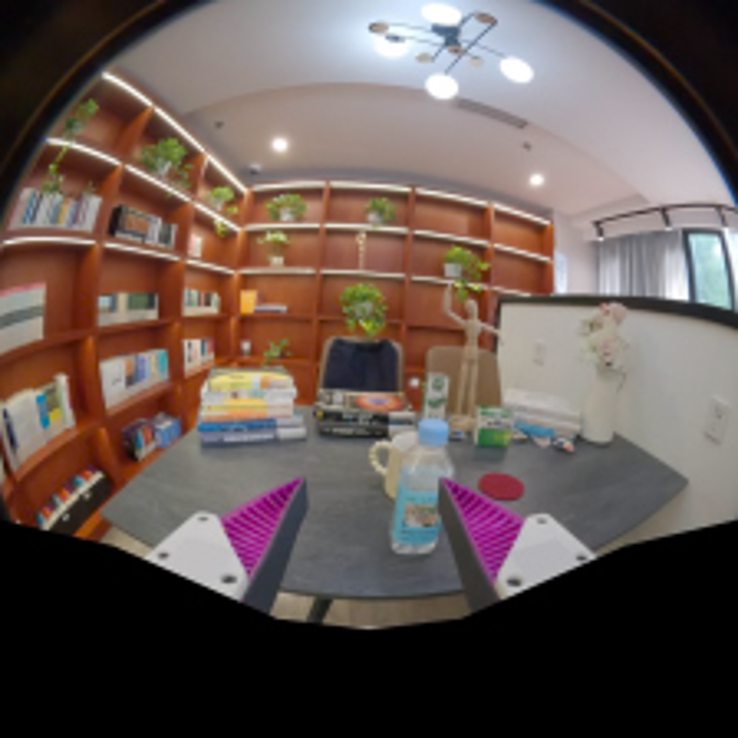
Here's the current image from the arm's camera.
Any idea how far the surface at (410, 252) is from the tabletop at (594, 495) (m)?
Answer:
The distance is about 2.44 meters.
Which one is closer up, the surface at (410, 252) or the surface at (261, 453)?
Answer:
The surface at (261, 453) sits closer.
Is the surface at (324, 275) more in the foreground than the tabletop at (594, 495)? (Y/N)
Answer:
N
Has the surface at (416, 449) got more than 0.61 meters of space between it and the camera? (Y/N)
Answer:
N
